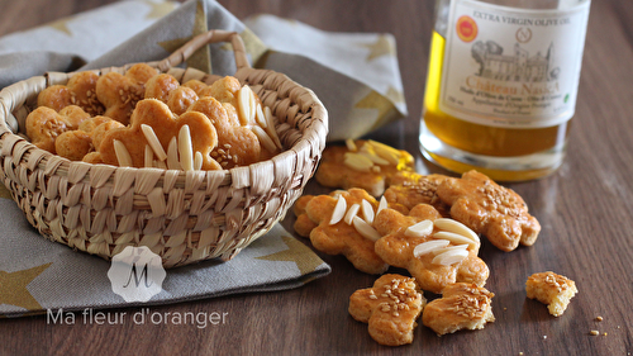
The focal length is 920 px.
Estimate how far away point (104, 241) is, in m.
0.48
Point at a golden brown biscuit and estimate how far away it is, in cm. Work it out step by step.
Position in the image: (162, 133)
Endpoints: (103, 138), (215, 132)
Size in the image = √((215 − 103)² + (138 − 132)²) = 112 px
True size ≈ 5.8 cm
Distance from the camera = focal length × true size ÷ size in the image = 920 × 5.8 ÷ 112 = 47.6 cm
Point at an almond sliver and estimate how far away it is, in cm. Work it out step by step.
Position in the image: (185, 148)
Endpoints: (184, 126), (188, 170)
Size in the image = √((188 − 184)² + (170 − 126)²) = 44 px
True size ≈ 2.3 cm
Distance from the camera = focal length × true size ÷ size in the image = 920 × 2.3 ÷ 44 = 48.1 cm
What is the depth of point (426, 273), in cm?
49.4
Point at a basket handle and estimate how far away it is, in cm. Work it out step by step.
Position in the image: (206, 41)
Endpoints: (158, 62), (243, 43)
Size in the image = √((243 − 158)² + (62 − 43)²) = 87 px
True size ≈ 5.7 cm
Distance from the camera = focal length × true size ÷ size in the image = 920 × 5.7 ÷ 87 = 60.3 cm
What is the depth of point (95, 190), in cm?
44.8
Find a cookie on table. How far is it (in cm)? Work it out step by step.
Position in the image: (429, 247)
Endpoints: (374, 221), (488, 275)
Size in the image = √((488 − 374)² + (275 − 221)²) = 126 px
True size ≈ 6.9 cm
Distance from the camera = focal length × true size ÷ size in the image = 920 × 6.9 ÷ 126 = 50.4 cm
